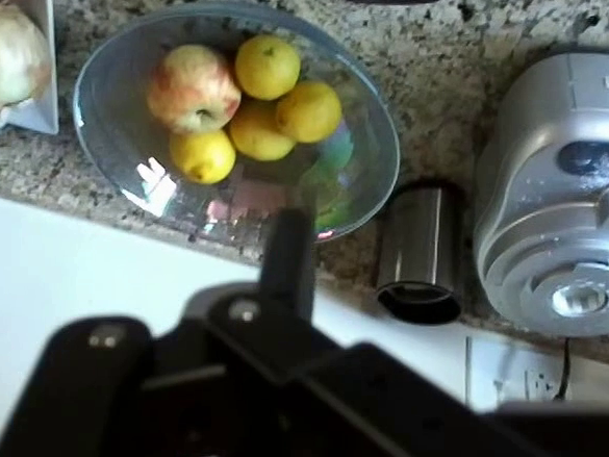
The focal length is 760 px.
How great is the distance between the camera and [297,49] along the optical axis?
26.97 inches

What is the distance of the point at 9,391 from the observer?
0.716 m

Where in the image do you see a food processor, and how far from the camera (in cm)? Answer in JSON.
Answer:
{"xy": [607, 195], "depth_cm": 62.2}

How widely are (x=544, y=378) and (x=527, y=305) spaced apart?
7.35 inches

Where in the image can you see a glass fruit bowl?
(357, 163)

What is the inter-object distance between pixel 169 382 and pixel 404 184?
754mm

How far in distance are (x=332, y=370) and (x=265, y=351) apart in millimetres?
16

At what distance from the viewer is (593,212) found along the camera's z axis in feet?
2.062

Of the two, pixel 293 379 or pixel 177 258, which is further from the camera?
pixel 177 258

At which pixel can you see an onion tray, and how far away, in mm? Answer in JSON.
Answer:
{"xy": [43, 7], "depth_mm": 708}

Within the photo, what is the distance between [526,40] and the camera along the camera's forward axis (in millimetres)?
678

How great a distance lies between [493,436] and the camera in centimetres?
8.1

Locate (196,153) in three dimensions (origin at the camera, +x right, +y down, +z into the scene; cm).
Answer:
(-10.3, -7.3, 74.8)

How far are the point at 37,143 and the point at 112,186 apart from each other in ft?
0.459

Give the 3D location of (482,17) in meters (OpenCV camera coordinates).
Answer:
(0.161, -0.192, 0.669)

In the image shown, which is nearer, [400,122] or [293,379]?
[293,379]

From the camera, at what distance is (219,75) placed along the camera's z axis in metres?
0.695

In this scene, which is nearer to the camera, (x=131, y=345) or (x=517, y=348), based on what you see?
(x=131, y=345)

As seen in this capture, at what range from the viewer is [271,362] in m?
0.105

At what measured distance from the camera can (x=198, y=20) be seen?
67.9 cm
